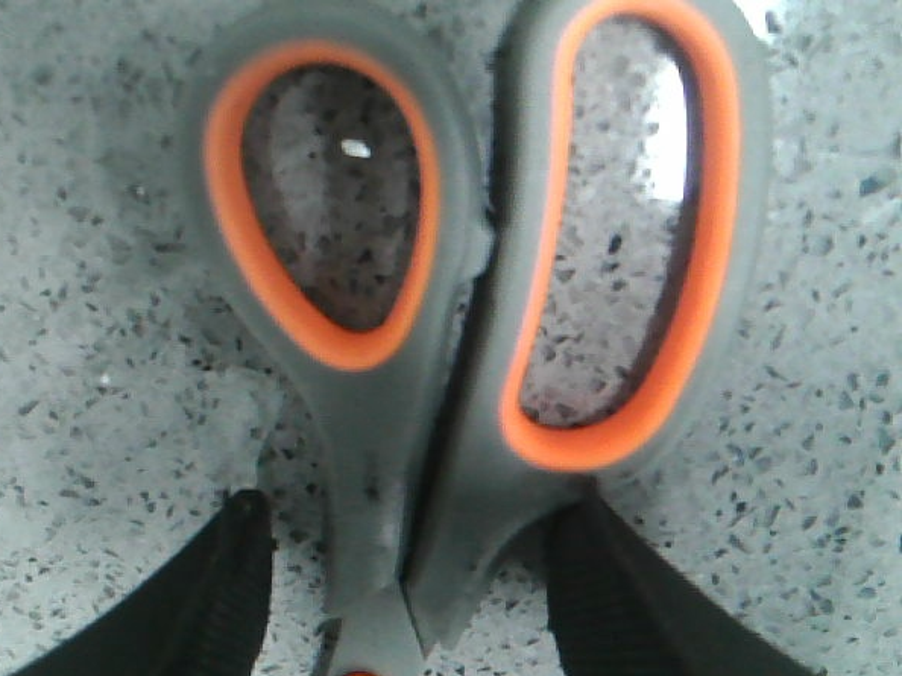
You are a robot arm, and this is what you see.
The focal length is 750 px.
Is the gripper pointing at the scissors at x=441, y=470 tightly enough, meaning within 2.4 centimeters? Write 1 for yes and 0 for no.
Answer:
1
